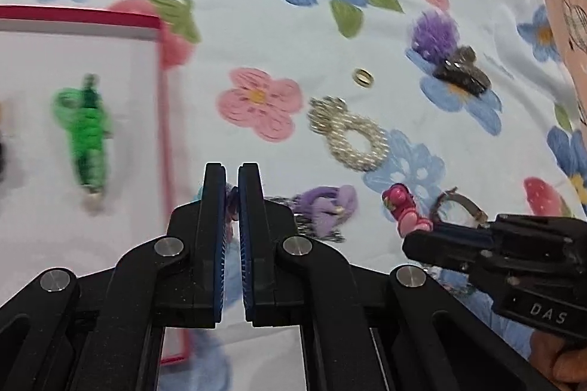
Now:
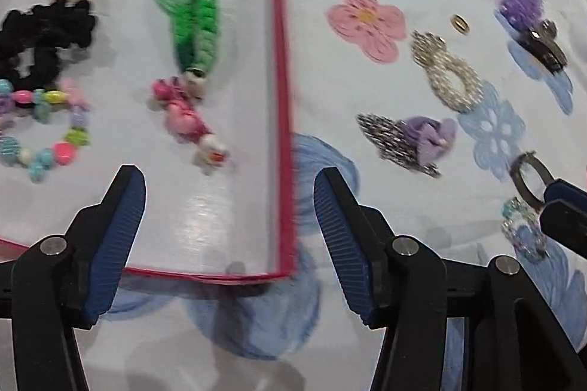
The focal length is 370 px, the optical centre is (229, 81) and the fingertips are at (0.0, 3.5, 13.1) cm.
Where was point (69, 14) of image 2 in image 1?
out of view
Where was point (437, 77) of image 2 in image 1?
[336, 142]
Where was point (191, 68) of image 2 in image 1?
[86, 185]
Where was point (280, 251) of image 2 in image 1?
[183, 336]
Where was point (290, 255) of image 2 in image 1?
[194, 337]
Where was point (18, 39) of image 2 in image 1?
out of view
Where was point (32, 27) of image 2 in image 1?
out of view
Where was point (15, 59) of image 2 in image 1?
out of view
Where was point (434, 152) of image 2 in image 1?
[333, 221]
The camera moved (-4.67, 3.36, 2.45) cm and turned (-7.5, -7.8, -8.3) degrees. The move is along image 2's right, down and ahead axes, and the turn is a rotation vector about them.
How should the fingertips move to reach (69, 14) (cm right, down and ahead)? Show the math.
Match in image 1: out of view, so can't triangulate
Depth ≈ 21.1 cm
Right of the camera ≈ -9.9 cm
Down from the camera ≈ -4.2 cm
From the fingertips = (right, down, depth) − fingertips = (-9.9, -4.2, 21.1) − (0.0, 3.5, 13.1) = (-9.9, -7.7, 8.0) cm
Between the fingers? no
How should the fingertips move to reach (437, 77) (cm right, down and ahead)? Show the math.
Match in image 1: (336, 142)
Lens distortion: too large to triangulate
Depth ≈ 27.9 cm
Right of the camera ≈ 17.8 cm
Down from the camera ≈ -0.4 cm
From the fingertips = (right, down, depth) − fingertips = (17.8, -0.4, 27.9) − (0.0, 3.5, 13.1) = (17.8, -3.9, 14.8) cm
Between the fingers? no
